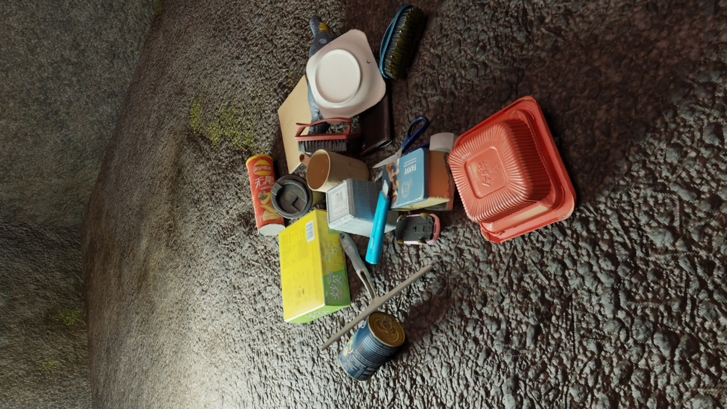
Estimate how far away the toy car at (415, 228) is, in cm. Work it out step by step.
Endpoints: (395, 229), (440, 228)
Actual size ~ 7.9 cm
Size in the image = sqrt((440 - 395)**2 + (229 - 228)**2) = 45 px
Focal length ~ 520 px
Distance from the camera = focal length * actual size / size in the image = 520 * 7.9 / 45 = 91.3 cm
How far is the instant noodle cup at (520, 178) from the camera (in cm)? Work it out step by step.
Endpoints: (488, 117), (535, 230)
Actual size ~ 17.8 cm
Size in the image = sqrt((535 - 488)**2 + (230 - 117)**2) = 122 px
Distance from the camera = focal length * actual size / size in the image = 520 * 17.8 / 122 = 75.9 cm
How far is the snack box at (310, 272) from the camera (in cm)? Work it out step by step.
Endpoints: (311, 211), (318, 318)
Actual size ~ 23.1 cm
Size in the image = sqrt((318 - 311)**2 + (318 - 211)**2) = 107 px
Distance from the camera = focal length * actual size / size in the image = 520 * 23.1 / 107 = 112.3 cm
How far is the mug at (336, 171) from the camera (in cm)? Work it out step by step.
Endpoints: (306, 172), (369, 172)
Actual size ~ 13.2 cm
Size in the image = 369 - 306 = 63 px
Distance from the camera = focal length * actual size / size in the image = 520 * 13.2 / 63 = 109.0 cm
